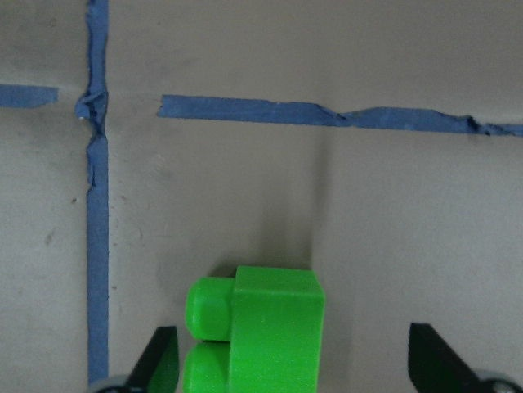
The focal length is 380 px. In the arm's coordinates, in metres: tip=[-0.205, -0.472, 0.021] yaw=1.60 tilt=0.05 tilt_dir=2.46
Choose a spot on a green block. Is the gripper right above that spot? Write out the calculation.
Green block: at (270, 327)
Where the gripper would land: (291, 333)
Offset right in the picture ≈ -0.009 m
Offset up in the picture ≈ 0.005 m
Picture right, in the arm's axes = (cos(yaw), sin(yaw)) = (cos(1.60), sin(1.60)) = (-0.029, 1.000)
Picture up, in the arm's axes = (-sin(yaw), cos(yaw)) = (-1.000, -0.029)
Move = offset right · picture right + offset up · picture up = -0.009 · (-0.029, 1.000) + 0.005 · (-1.000, -0.029) = (-0.005, -0.009) m
Goal = tip + move = (-0.205, -0.472) + (-0.005, -0.009) = (-0.210, -0.481) m
Length of the move = √((-0.005)² + (-0.009)²) = 0.010 m
Lined up (within 0.02 m)? 0.010 < 0.02, so yes
